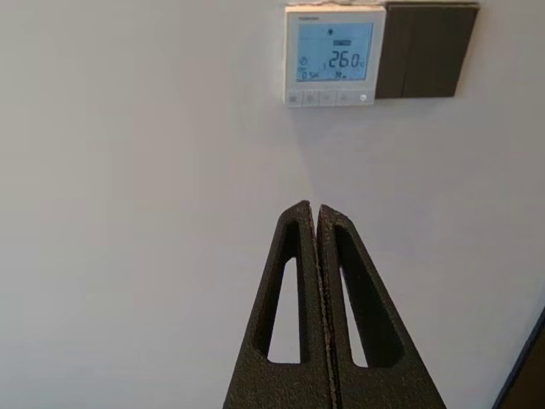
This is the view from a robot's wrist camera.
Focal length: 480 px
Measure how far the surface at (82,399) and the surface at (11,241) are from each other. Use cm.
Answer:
Close to 28.3 centimetres.
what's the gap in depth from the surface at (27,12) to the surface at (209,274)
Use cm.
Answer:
About 17.8 centimetres.
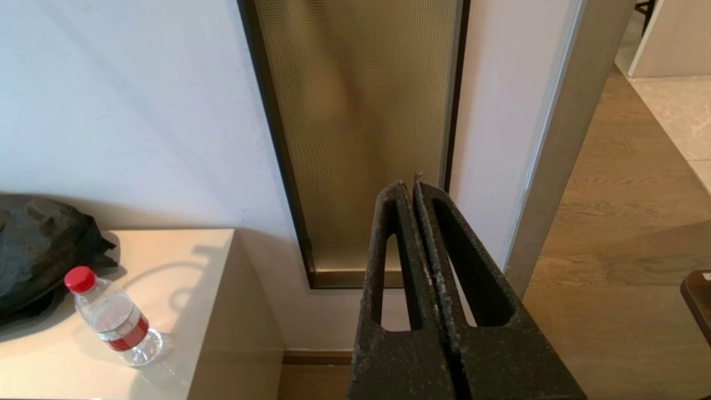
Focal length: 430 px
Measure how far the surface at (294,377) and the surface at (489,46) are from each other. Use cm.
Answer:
Close to 104.1 centimetres.
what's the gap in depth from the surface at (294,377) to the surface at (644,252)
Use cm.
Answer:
About 22.7 centimetres.
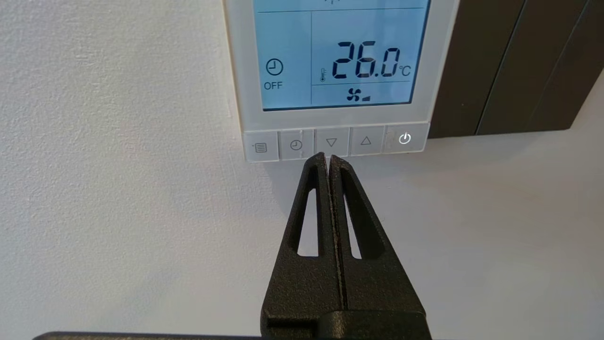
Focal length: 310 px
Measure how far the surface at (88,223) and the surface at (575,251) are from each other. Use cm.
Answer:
Close to 32.7 centimetres.
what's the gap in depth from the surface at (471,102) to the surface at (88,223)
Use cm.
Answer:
About 2.4 centimetres.
